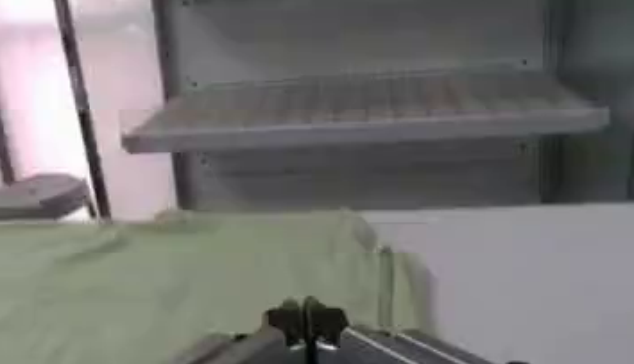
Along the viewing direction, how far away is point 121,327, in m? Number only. 0.416
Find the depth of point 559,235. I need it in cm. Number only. 50.4
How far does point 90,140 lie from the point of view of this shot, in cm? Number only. 105.4
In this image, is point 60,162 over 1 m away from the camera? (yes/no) yes
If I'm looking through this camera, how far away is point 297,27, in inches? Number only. 55.4
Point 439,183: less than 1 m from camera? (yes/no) no
